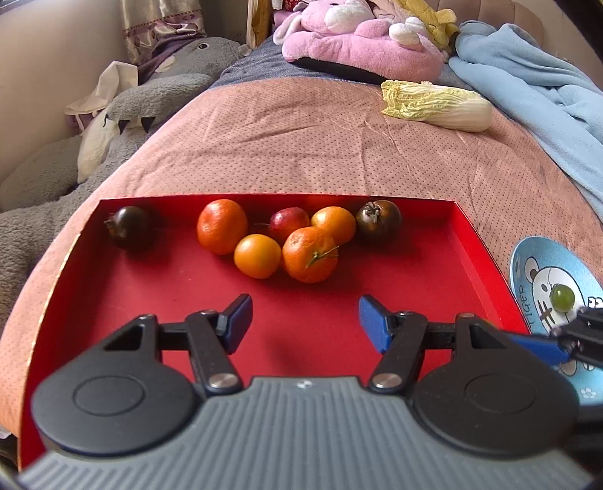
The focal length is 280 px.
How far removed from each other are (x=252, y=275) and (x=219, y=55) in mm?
1155

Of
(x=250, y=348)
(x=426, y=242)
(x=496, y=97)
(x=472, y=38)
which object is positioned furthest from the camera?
(x=472, y=38)

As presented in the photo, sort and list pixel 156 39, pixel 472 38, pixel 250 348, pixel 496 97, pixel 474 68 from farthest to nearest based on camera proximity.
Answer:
pixel 156 39 > pixel 472 38 > pixel 474 68 > pixel 496 97 > pixel 250 348

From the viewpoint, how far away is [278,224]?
21.2 centimetres

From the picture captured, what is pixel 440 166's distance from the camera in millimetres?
337

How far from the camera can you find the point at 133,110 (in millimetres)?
604

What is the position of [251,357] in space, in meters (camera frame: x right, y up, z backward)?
(-0.034, -0.078, -0.160)

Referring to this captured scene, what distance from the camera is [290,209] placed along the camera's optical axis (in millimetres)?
218

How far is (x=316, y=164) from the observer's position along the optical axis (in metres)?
0.315

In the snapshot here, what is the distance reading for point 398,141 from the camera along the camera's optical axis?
0.366m

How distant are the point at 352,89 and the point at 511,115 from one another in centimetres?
45.8

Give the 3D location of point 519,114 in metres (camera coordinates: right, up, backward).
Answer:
(0.522, 0.289, -0.491)

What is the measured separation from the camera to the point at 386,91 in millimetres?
432

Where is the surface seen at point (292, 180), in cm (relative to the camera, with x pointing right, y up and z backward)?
(-1.4, 5.3, -28.8)

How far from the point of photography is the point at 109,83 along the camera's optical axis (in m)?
0.744

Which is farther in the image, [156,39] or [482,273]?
[156,39]

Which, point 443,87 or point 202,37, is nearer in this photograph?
point 443,87

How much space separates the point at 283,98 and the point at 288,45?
0.251 meters

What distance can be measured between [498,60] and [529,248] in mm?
780

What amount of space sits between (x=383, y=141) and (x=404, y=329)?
1.049 feet

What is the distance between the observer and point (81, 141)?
0.704 meters

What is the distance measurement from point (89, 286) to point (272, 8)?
1278mm

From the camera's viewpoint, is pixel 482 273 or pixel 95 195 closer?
pixel 482 273
